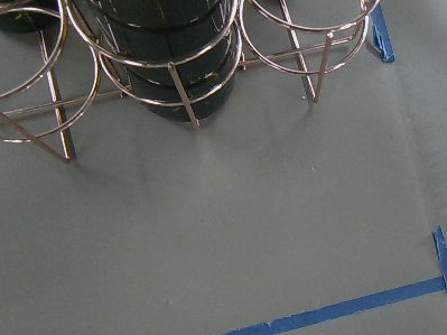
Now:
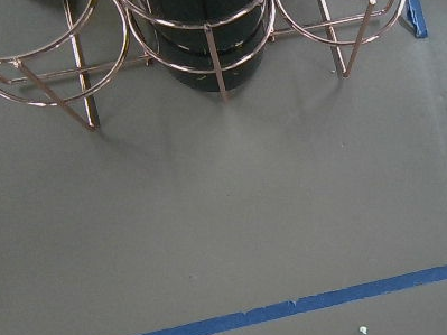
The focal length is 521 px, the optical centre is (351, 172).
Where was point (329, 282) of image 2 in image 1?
[303, 303]
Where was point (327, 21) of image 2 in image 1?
[297, 49]
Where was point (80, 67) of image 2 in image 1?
[55, 101]
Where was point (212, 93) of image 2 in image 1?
[185, 123]
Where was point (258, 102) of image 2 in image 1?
[230, 129]
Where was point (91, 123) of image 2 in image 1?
[67, 156]
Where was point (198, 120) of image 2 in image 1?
[172, 149]
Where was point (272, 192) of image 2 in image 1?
[246, 216]
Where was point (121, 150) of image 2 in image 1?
[97, 181]
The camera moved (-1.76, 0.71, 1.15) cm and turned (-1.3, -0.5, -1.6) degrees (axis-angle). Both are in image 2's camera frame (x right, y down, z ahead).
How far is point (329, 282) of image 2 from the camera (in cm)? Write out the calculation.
Same point in image 1: (303, 303)
Lens distortion: small
Corrected for the turn = (303, 303) rotated by (1.3, 0.5, 1.6) degrees = (304, 289)
Disparity in x = 304 - 329 = -25 px
Pixels from centre = 304 - 351 = -47 px
Depth = (focal length * move right - pixels from centre * move ahead) / disparity = (521 * (-1.76) - (-47) * 1.15) / (-25) = (-916.96 - (-54.05)) / (-25) = -862.91 / (-25) = 34.5 cm
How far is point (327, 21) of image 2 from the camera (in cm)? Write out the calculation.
Same point in image 1: (297, 49)
Lens distortion: small
Corrected for the turn = (297, 49) rotated by (1.3, 0.5, 1.6) degrees = (305, 35)
Disparity in x = 305 - 327 = -22 px
Pixels from centre = 305 - 351 = -46 px
Depth = (focal length * move right - pixels from centre * move ahead) / disparity = (521 * (-1.76) - (-46) * 1.15) / (-22) = (-916.96 - (-52.9)) / (-22) = -864.06 / (-22) = 39.3 cm
